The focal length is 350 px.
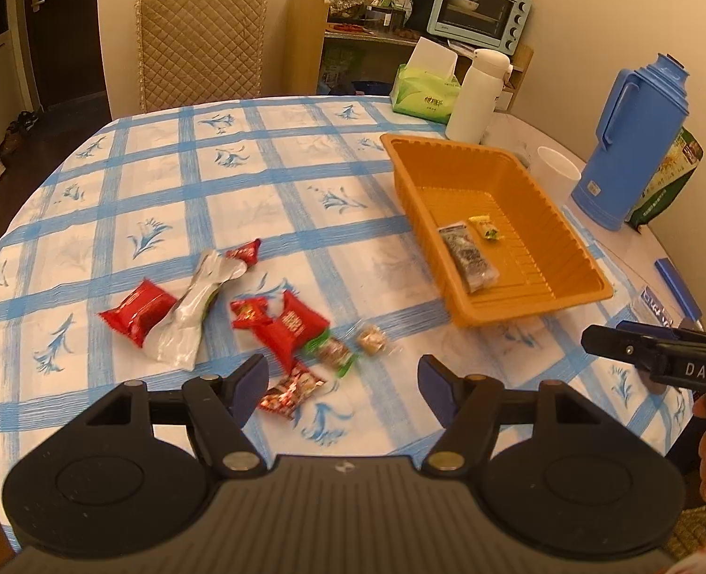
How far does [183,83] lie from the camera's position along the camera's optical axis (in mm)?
911

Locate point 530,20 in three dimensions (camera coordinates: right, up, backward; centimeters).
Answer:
(73.9, 107.7, -97.8)

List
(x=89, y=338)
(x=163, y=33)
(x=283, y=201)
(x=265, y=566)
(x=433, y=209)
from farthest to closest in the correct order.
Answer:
(x=163, y=33)
(x=433, y=209)
(x=283, y=201)
(x=89, y=338)
(x=265, y=566)

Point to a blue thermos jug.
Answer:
[634,143]

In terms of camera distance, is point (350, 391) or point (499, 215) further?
point (499, 215)

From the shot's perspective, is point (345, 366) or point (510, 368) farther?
point (510, 368)

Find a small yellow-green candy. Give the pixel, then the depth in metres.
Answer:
(485, 226), 0.411 metres

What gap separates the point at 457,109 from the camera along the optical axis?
53.7cm

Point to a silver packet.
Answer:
(468,258)

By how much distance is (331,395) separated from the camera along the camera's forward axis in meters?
0.267

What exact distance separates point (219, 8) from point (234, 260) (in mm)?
1018

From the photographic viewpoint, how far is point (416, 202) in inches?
12.98

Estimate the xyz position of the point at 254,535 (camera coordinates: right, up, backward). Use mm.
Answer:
(-15, -38, -42)

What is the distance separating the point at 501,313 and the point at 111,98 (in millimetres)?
1495

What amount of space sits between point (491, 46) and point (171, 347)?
1.479m

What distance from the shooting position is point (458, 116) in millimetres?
542

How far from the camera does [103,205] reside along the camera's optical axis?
34.1 cm

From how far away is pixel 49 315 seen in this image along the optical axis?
245 mm

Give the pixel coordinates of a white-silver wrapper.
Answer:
[196, 307]

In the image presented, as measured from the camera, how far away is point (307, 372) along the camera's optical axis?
266 millimetres

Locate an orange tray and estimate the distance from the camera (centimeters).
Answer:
[583,265], 34.3 centimeters

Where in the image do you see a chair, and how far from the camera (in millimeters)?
(199,45), 840 millimeters

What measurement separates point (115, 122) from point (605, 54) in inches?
56.63
